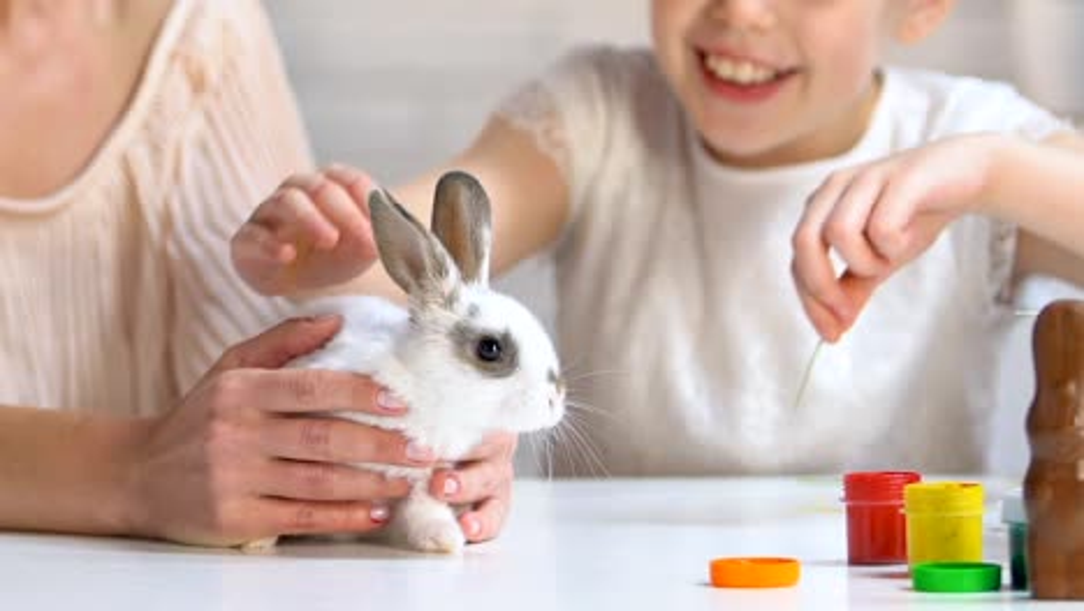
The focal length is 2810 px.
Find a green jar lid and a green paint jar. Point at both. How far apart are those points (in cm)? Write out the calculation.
Green jar lid: at (957, 577), depth ≈ 112.8 cm
Green paint jar: at (1017, 538), depth ≈ 111.7 cm
Difference across the image ≈ 2.8 cm
Depth difference = 112.8 − 111.7 = 1.1 cm
Distance = √(difference across the image² + depth difference²) = √(2.8² + 1.1²) = 3.0 cm
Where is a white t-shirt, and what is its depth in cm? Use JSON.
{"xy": [733, 295], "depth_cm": 192.5}
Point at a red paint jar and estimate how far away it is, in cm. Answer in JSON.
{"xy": [876, 517], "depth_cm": 122.7}
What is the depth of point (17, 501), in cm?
136.3
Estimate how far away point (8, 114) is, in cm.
168.4
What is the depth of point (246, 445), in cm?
129.1
